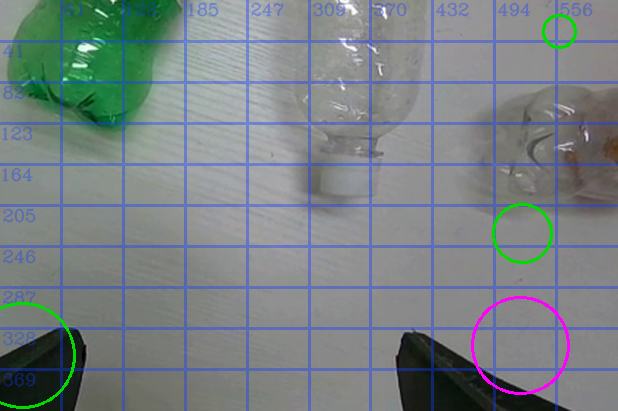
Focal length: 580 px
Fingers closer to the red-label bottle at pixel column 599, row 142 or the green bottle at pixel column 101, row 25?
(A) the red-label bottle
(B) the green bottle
(B) the green bottle
